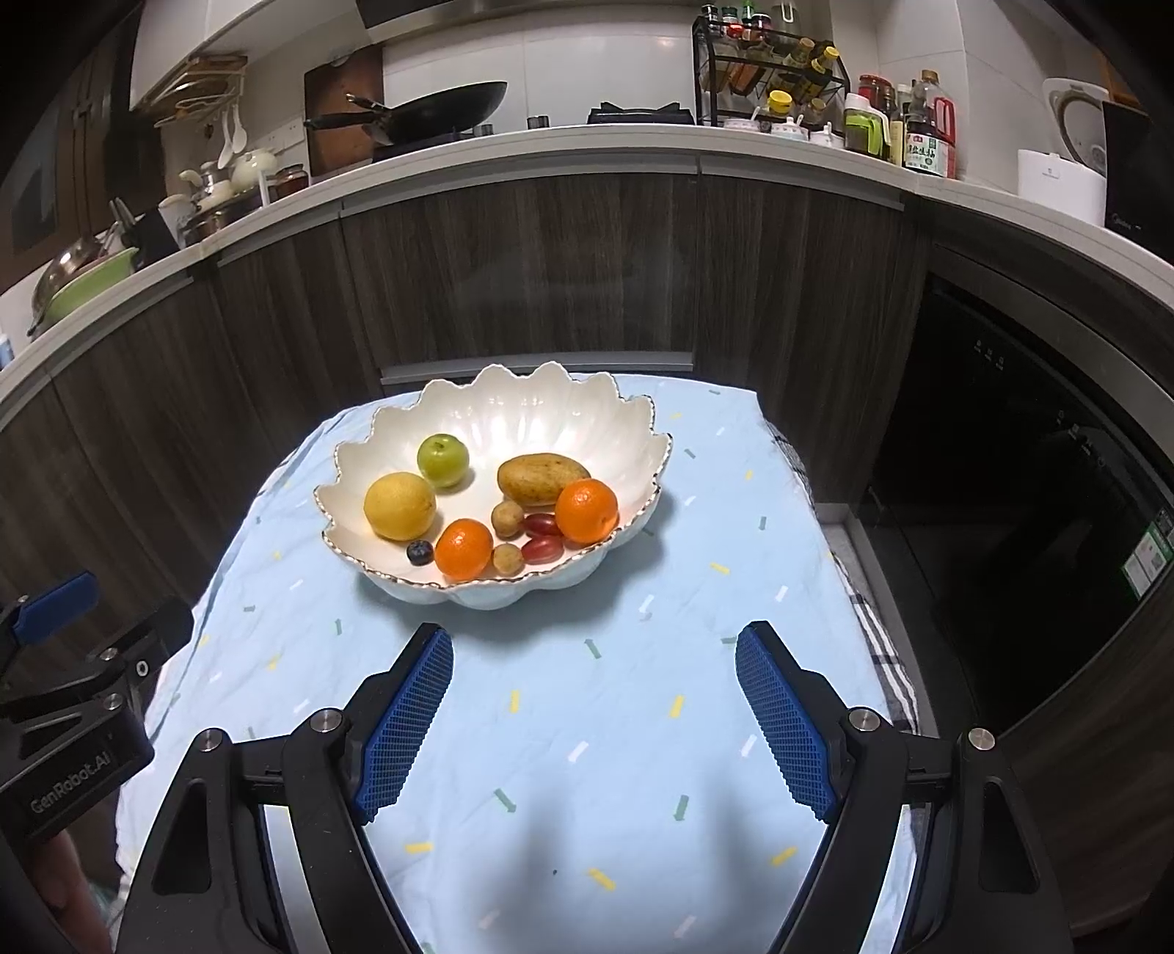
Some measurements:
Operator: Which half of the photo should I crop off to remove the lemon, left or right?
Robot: left
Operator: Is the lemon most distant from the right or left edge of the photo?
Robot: right
